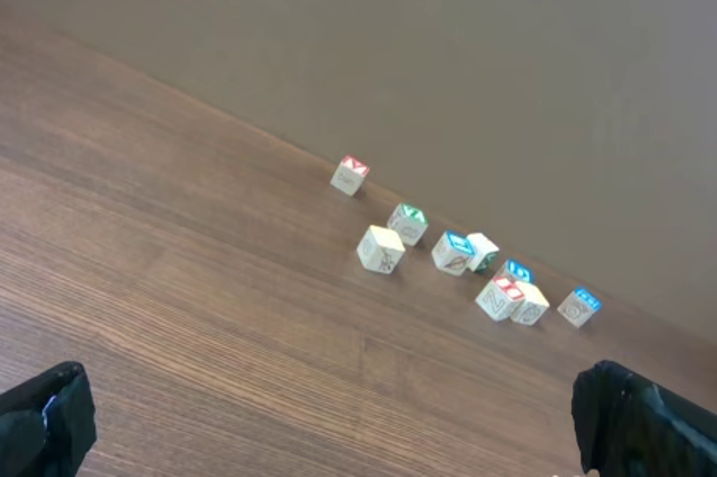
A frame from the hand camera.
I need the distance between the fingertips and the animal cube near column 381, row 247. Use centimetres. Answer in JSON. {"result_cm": 36.5}
